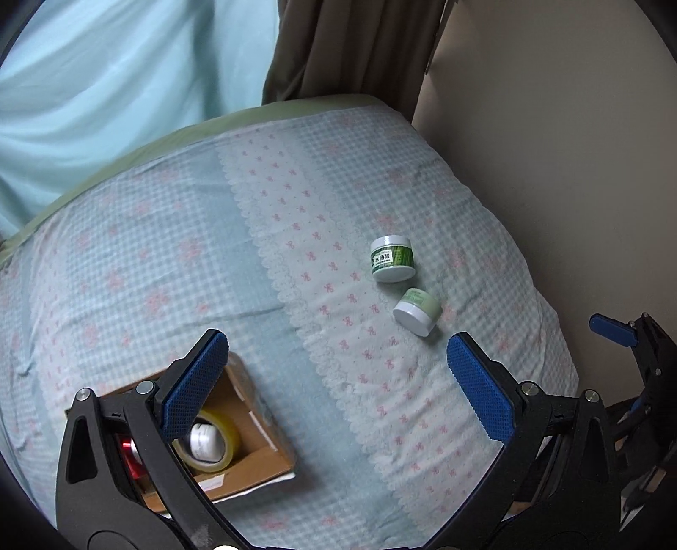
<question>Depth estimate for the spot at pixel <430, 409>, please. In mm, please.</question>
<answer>Around 349 millimetres.</answer>
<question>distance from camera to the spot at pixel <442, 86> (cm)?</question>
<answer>Around 64.4 centimetres.</answer>
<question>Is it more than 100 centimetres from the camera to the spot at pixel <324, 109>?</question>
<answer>No.</answer>
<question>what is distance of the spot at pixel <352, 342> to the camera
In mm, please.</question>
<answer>Around 384 millimetres.</answer>
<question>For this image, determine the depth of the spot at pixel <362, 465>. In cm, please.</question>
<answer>Around 29.9 centimetres.</answer>
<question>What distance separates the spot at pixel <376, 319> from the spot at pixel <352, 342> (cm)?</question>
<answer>Around 5.4 centimetres.</answer>
